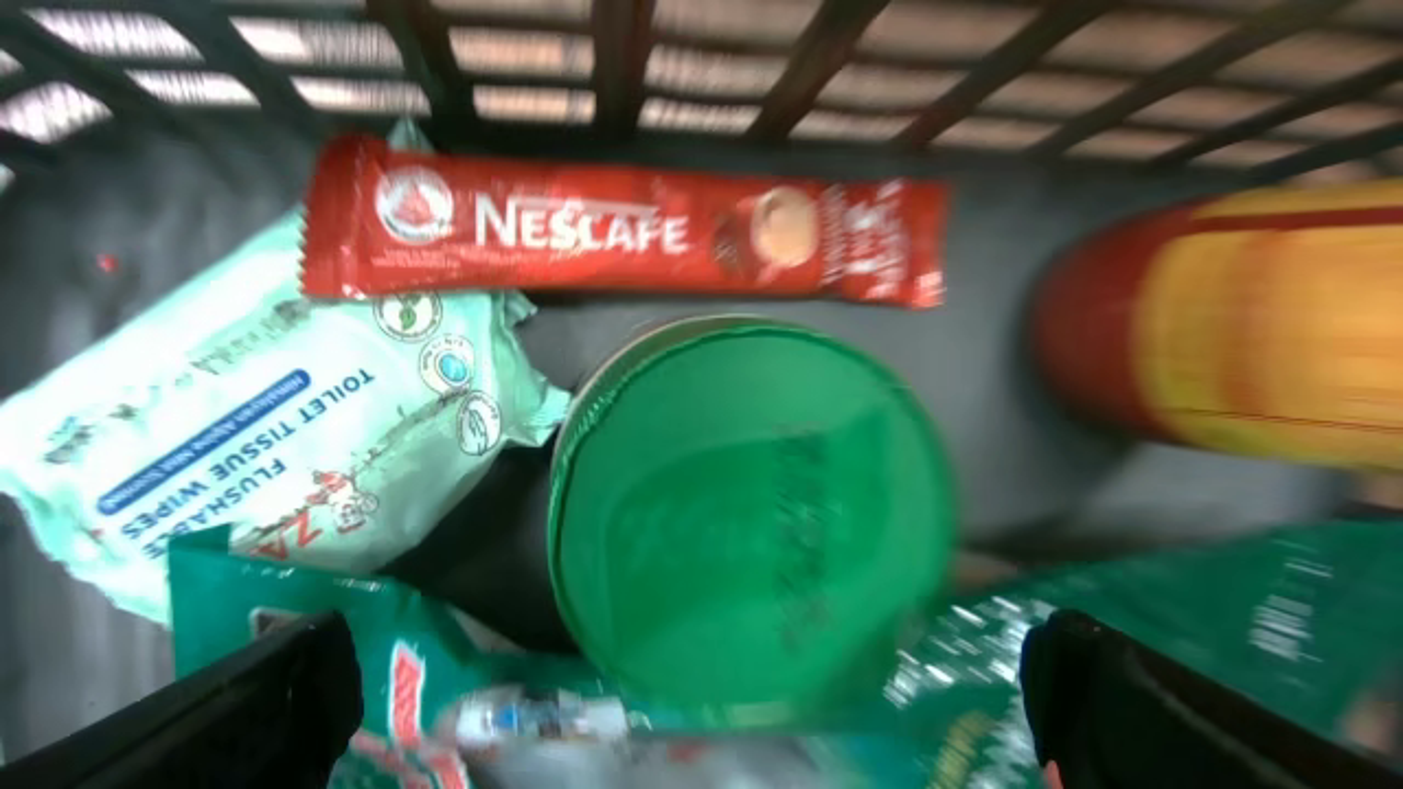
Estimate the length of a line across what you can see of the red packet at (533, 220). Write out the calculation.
Real span ≈ 15.1 cm
Edge pixels: (308, 216), (944, 228)
Apparent span = √((944 - 308)² + (228 - 216)²) = 636 px
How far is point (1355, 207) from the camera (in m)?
0.119
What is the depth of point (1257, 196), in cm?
14.3
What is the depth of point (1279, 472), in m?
0.210
